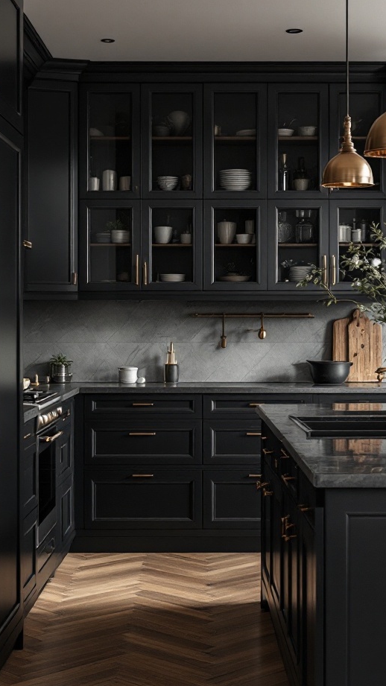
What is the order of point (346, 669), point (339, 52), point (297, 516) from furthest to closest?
1. point (339, 52)
2. point (297, 516)
3. point (346, 669)

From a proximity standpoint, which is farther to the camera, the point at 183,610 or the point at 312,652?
the point at 183,610

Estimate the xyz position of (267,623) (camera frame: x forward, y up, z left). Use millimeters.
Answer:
(3568, -1276, -341)

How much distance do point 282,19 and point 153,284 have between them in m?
1.71

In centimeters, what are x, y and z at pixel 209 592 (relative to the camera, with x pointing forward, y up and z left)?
(400, -127, -8)

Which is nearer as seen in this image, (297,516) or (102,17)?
(297,516)

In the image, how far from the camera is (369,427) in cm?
308

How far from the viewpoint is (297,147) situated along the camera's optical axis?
16.3 feet

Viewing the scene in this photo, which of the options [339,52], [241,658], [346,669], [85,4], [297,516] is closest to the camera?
[346,669]

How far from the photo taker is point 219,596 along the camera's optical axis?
3.92 metres

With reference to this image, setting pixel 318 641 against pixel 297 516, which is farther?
pixel 297 516

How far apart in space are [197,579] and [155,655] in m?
1.04

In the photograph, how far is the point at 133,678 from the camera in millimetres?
2997

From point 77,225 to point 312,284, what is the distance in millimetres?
1526

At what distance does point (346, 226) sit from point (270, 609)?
8.33 feet

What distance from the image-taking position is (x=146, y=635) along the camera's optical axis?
3419mm

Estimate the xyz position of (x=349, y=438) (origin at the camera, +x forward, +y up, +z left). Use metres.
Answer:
(2.77, -0.34, -0.55)

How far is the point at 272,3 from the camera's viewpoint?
3910 millimetres

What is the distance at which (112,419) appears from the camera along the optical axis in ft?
15.6

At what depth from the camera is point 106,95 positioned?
492 centimetres

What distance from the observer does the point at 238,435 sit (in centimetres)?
476

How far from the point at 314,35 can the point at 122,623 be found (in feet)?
10.7

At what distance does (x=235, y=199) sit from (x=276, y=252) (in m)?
0.42
